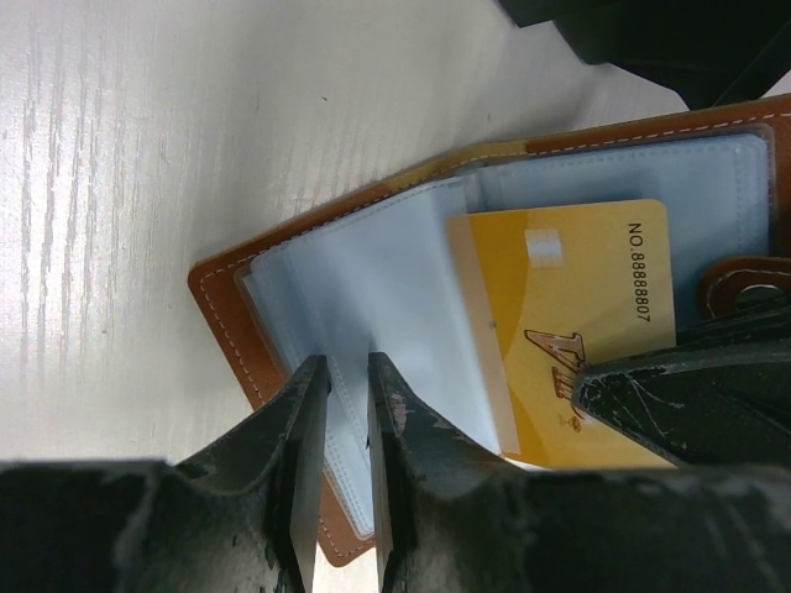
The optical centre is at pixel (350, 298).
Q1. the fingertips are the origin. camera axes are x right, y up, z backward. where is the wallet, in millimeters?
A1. (74, 44, 49)

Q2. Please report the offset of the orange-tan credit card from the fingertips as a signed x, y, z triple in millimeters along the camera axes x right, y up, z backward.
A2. (52, 26, 23)

